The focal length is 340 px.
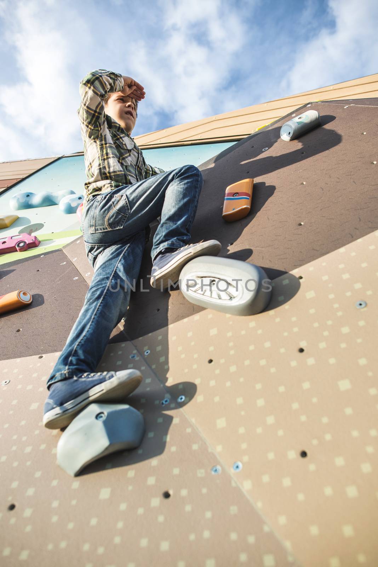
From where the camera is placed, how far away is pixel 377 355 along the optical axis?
2.83 ft

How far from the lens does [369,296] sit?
3.27 ft

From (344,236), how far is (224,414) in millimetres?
760

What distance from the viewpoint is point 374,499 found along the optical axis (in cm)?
67

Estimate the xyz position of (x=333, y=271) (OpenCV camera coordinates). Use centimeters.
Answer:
(48, -4, 112)

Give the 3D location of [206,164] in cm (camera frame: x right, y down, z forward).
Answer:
(13, -89, 254)

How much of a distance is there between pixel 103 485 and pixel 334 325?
29.4 inches

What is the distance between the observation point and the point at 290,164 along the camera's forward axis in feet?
6.00

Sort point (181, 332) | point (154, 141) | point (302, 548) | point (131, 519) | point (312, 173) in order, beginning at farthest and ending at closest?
point (154, 141) > point (312, 173) > point (181, 332) > point (131, 519) > point (302, 548)

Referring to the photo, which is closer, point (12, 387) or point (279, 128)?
point (12, 387)

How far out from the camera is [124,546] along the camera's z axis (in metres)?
0.74

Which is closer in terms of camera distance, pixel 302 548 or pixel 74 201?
pixel 302 548

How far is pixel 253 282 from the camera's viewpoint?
3.46 ft

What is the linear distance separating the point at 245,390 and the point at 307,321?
279 millimetres

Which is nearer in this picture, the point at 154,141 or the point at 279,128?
the point at 279,128

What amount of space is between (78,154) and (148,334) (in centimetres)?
455

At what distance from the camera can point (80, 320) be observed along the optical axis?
118cm

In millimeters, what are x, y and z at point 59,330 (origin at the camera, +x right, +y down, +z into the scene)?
(-544, 196, 1434)

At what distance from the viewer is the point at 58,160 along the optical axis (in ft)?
16.2

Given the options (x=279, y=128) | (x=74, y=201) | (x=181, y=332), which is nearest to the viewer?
(x=181, y=332)

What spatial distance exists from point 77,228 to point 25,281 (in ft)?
2.71

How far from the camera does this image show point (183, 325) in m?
1.22

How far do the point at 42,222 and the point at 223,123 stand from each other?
3.00m
